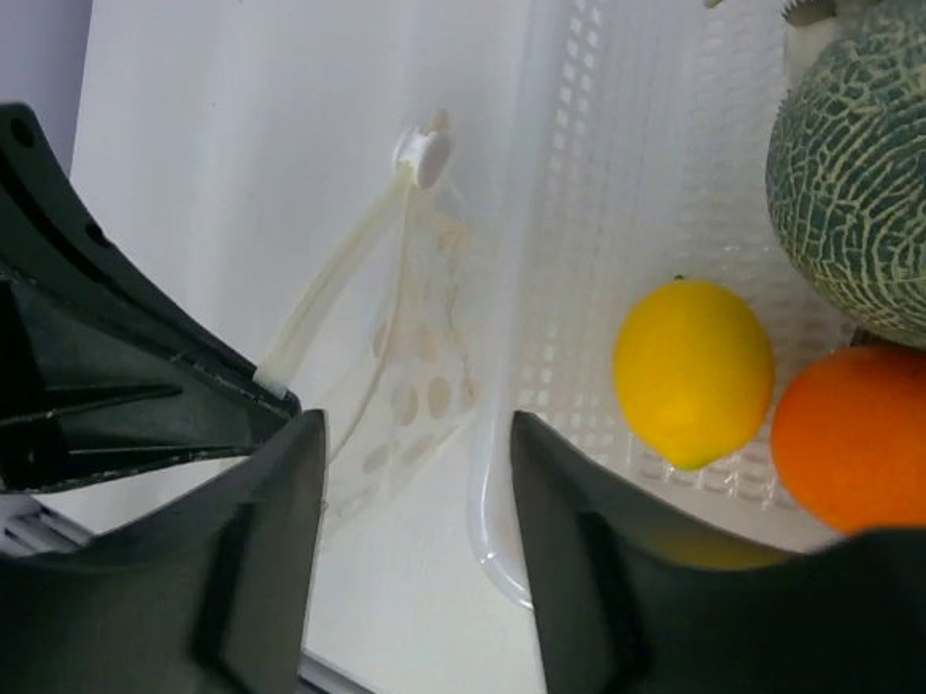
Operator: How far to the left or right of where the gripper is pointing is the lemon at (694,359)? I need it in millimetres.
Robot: 115 mm right
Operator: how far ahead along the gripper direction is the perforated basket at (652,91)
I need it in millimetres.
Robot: 243 mm
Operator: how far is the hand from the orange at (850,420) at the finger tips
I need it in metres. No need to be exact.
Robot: 0.17 m
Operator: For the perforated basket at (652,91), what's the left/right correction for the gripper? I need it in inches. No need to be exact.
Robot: 5 in right
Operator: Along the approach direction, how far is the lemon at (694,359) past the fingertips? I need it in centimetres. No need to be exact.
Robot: 8 cm
